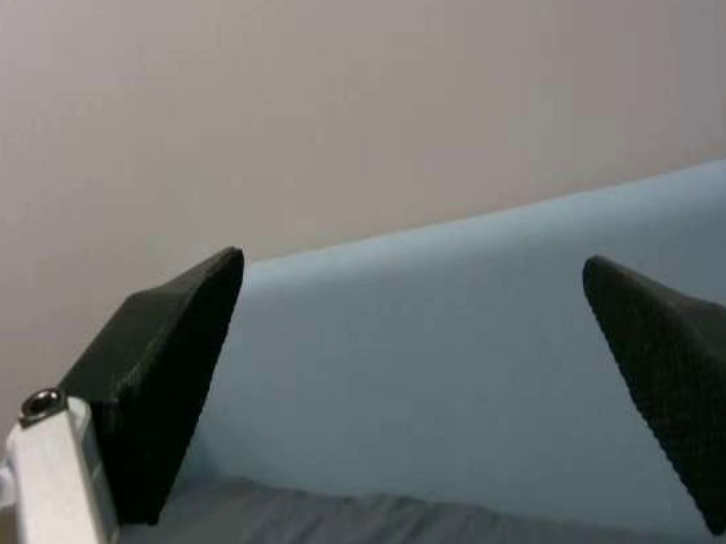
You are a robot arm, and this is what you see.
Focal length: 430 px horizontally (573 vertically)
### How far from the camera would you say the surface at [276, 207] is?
1.023 m

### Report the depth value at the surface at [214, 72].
1.029 m

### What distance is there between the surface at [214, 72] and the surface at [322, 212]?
0.370 m

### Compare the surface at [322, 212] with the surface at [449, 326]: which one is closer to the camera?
the surface at [449, 326]

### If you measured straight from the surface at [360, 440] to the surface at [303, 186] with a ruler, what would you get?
0.433 m

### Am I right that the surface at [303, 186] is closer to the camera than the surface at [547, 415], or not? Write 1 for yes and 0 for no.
0

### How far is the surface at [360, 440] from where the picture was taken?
0.865 m

